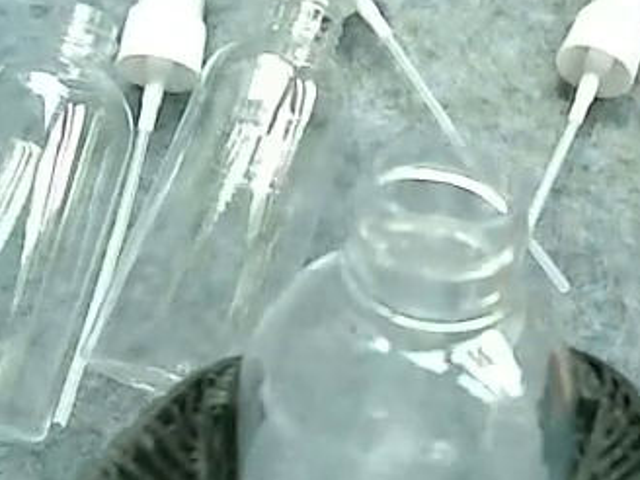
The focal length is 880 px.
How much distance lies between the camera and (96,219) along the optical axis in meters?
0.246

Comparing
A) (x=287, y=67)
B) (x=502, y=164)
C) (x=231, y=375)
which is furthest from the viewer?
(x=502, y=164)

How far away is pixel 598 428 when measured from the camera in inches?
4.36

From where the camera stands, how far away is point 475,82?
0.835ft

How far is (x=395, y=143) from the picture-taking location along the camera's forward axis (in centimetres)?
25.0

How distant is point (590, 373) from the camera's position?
0.397 feet

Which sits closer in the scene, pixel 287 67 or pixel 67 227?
pixel 287 67

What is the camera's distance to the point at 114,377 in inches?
9.18

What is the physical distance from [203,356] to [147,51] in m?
0.082

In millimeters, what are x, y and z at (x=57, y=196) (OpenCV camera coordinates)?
(-71, -12, 249)

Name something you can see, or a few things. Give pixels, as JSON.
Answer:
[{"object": "clear bottle", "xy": [418, 307]}]

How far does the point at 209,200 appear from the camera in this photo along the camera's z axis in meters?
0.247

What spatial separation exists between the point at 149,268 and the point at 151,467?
142 mm

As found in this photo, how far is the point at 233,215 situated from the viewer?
0.805 feet

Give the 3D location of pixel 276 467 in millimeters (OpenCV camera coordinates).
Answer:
(-6, 31, 122)

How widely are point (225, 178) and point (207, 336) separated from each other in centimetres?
4.4

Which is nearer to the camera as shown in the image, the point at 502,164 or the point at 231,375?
the point at 231,375
